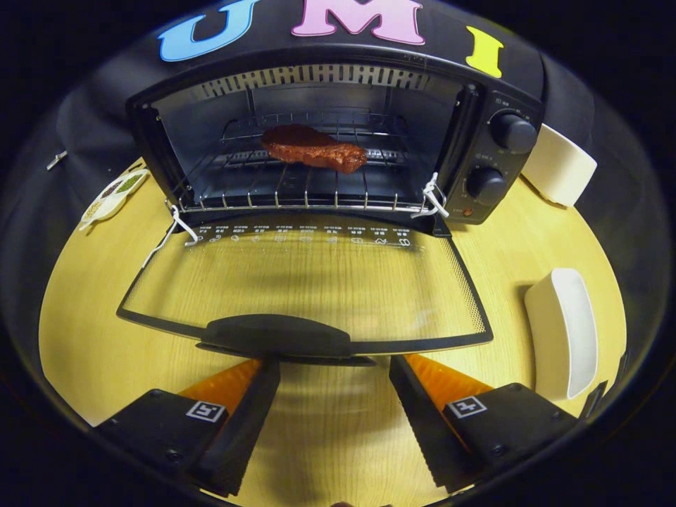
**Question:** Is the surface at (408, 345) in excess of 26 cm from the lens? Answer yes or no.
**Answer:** No

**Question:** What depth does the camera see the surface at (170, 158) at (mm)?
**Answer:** I'd estimate 146 mm.

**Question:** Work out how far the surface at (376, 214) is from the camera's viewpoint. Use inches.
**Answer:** Estimated at 8.2 in.

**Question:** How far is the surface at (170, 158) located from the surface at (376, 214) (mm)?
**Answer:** About 201 mm.

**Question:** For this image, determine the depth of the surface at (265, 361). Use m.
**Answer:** It's about 0.124 m away.

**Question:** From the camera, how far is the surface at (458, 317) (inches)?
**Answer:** It's 6.4 in away.

